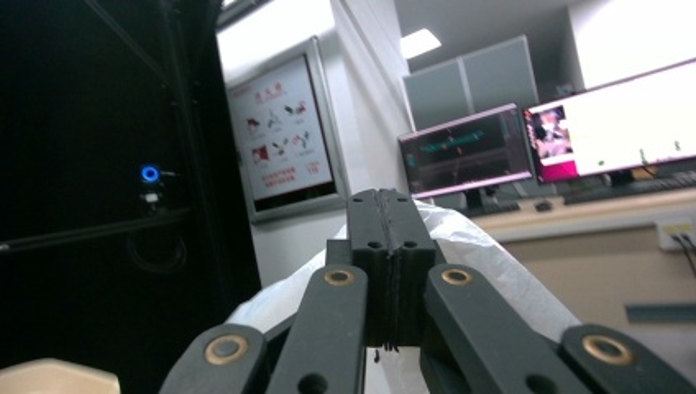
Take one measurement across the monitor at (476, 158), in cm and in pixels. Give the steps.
Actual size ≈ 58.4 cm
Edge pixels: (405, 179), (525, 144)
Size in pixels = √((525 − 405)² + (179 − 144)²) = 125 px
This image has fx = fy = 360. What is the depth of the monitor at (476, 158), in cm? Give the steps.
Depth = focal length × actual size ÷ size in pixels = 360 × 58.4 ÷ 125 = 168.2 cm
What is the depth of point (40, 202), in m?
1.178
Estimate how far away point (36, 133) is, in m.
1.194
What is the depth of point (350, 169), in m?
1.559
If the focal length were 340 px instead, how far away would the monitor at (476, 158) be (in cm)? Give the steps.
Depth = focal length × actual size ÷ size in pixels = 340 × 58.4 ÷ 125 = 158.8 cm
